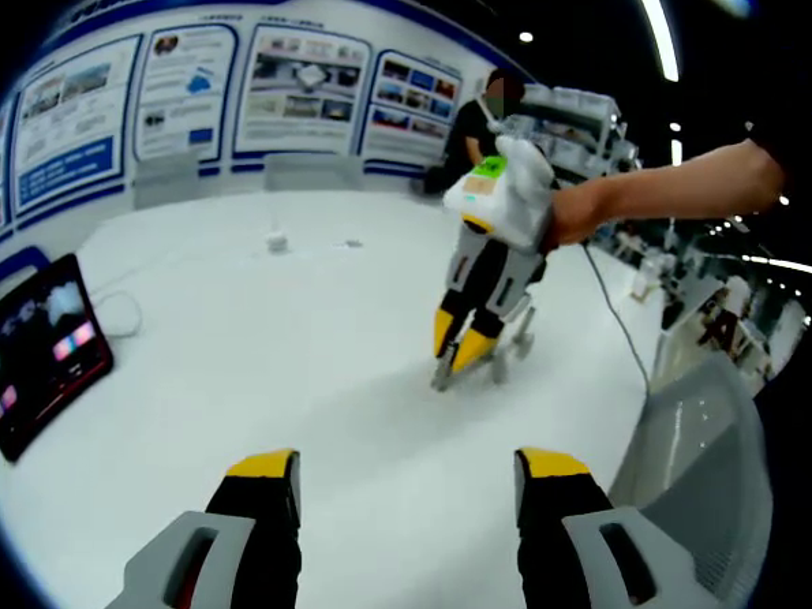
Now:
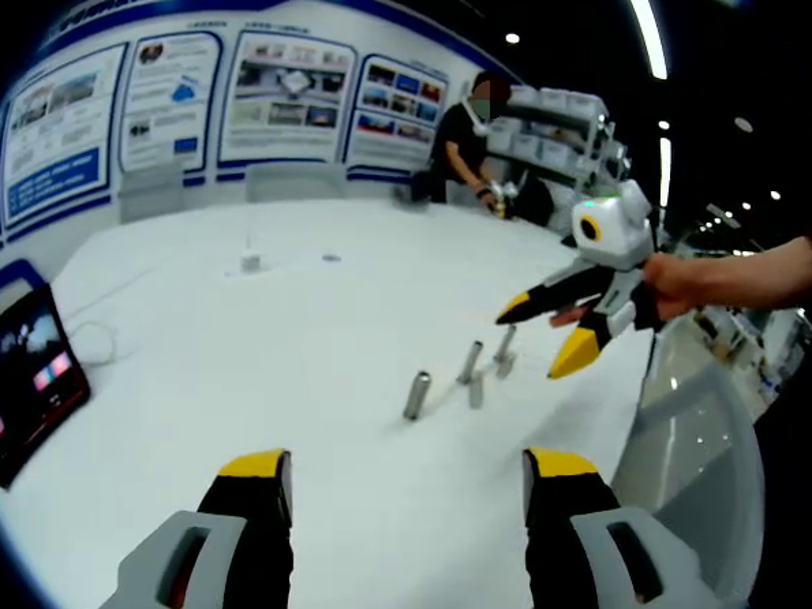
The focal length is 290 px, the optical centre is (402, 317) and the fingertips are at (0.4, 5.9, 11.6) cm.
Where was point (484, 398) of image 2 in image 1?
[506, 377]
